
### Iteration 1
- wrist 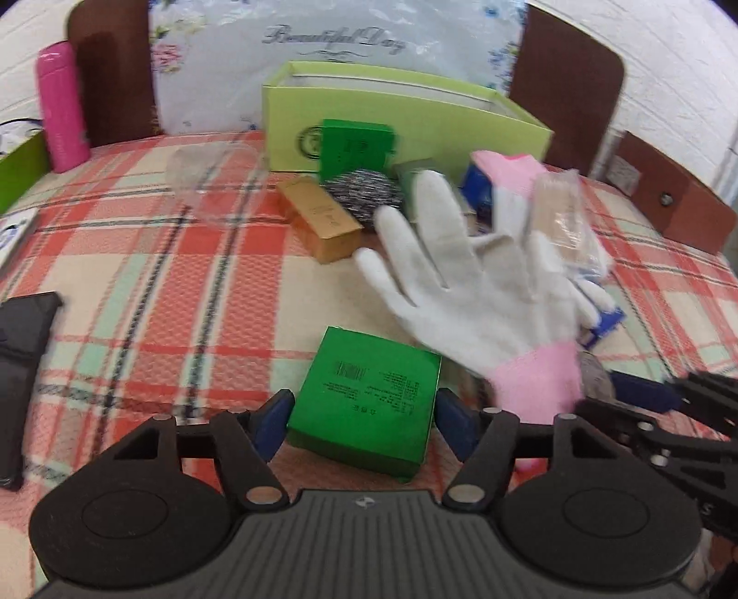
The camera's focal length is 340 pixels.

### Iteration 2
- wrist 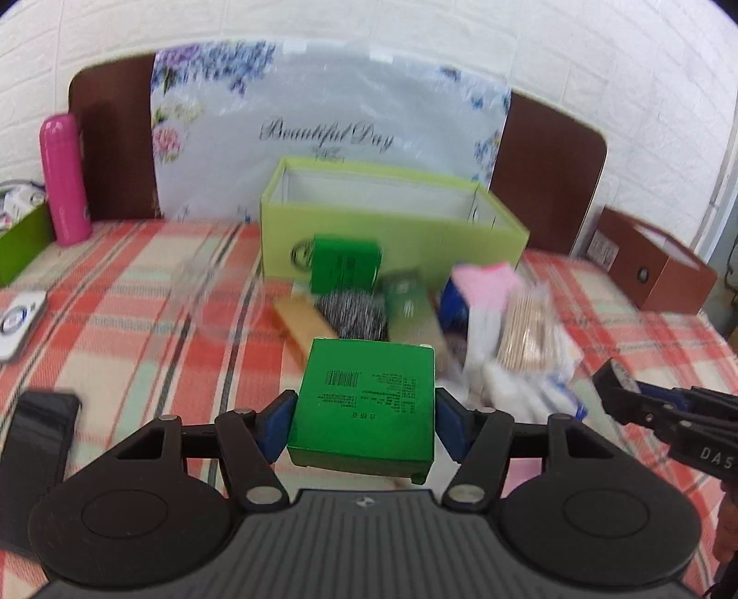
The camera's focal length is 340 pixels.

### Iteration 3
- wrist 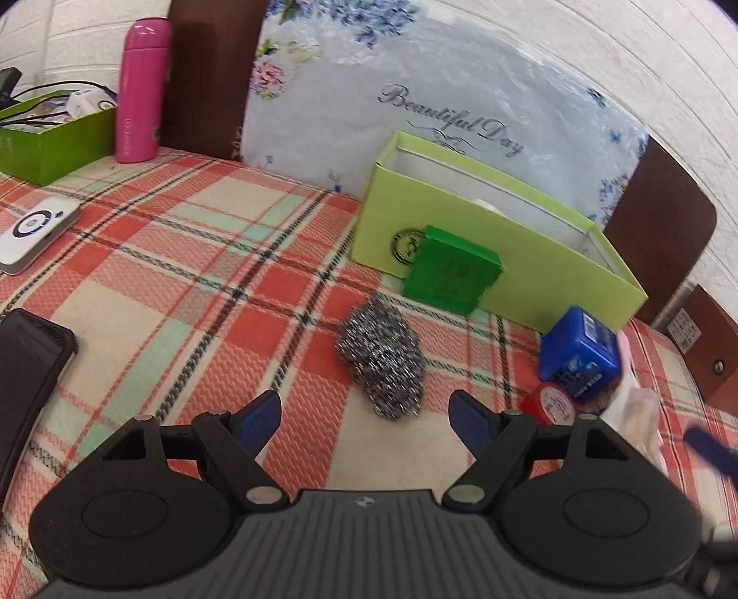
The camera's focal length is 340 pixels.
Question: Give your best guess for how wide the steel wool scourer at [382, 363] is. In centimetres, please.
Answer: 4.4

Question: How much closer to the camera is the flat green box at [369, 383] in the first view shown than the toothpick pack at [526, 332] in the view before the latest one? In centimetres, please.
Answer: 12.7

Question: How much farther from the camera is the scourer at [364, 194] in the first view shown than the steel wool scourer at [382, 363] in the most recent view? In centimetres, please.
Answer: 5.7

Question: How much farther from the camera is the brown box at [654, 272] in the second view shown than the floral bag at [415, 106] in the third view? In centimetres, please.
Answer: 6.7

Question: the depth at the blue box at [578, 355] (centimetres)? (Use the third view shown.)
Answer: 22.3

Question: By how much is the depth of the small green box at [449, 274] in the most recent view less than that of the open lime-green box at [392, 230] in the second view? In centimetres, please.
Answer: 6.5

